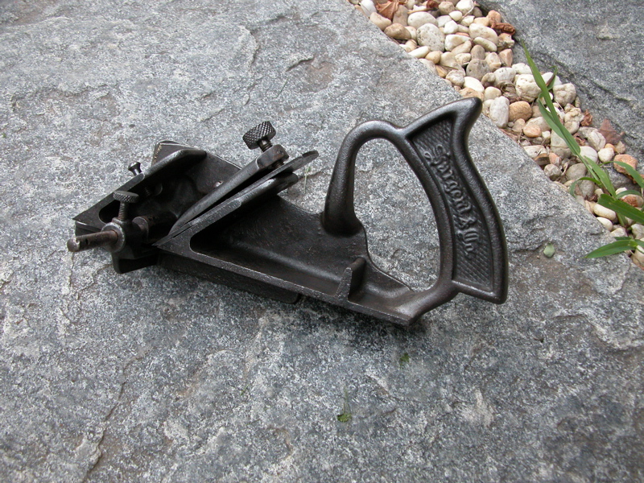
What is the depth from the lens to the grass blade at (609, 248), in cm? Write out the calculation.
Edges: (586, 256), (638, 244)
True span across the line of sight ≈ 3.3 cm
Apparent span = √((638 - 586)² + (256 - 244)²) = 53 px
Focal length ≈ 650 px
Distance = focal length · true span / apparent span = 650 · 3.3 / 53 = 40.5 cm
